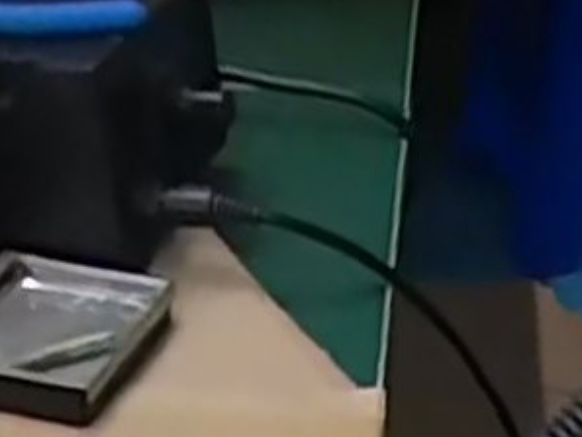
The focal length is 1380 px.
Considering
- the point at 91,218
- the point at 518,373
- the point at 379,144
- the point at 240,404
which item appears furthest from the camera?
the point at 518,373

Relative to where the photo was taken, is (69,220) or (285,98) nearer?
(69,220)

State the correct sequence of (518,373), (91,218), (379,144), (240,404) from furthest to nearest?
(518,373), (379,144), (91,218), (240,404)

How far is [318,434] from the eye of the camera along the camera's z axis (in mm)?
426

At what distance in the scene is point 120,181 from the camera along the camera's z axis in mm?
482

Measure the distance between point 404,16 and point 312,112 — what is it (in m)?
0.15

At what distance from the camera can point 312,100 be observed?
62.0 cm

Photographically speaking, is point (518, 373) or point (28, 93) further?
point (518, 373)

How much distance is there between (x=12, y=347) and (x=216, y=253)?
9.1cm

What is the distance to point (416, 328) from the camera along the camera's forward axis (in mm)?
522

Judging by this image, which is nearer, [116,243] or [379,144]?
[116,243]

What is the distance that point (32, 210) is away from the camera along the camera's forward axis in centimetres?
49.1

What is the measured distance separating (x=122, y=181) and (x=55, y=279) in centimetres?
4.4

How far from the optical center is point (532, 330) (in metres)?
1.44

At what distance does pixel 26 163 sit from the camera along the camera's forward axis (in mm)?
481

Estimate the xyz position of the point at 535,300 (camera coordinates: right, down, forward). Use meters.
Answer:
(0.255, 0.086, 1.436)

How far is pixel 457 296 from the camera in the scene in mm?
1378

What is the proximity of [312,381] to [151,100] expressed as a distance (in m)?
0.13

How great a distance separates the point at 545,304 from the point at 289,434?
1.07 meters

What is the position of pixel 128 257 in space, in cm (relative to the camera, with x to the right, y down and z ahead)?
(-5.8, 1.4, 48.5)

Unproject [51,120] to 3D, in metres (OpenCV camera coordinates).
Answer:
(-0.082, -0.033, 0.469)

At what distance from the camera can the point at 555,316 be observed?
4.778 ft

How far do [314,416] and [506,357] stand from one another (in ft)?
3.39
